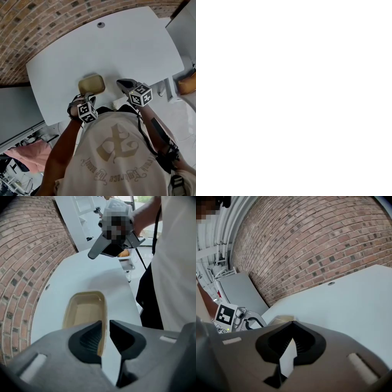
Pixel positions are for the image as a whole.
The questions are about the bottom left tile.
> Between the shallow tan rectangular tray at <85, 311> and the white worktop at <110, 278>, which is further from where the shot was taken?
The white worktop
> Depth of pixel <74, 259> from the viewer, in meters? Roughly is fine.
Approx. 0.49 m
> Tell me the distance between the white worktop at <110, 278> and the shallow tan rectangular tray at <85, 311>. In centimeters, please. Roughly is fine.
Approx. 16 cm
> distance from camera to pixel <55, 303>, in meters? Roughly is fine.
Approx. 0.26 m
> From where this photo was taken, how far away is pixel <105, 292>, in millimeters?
Approx. 206 mm
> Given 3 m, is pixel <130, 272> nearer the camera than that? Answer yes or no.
Yes
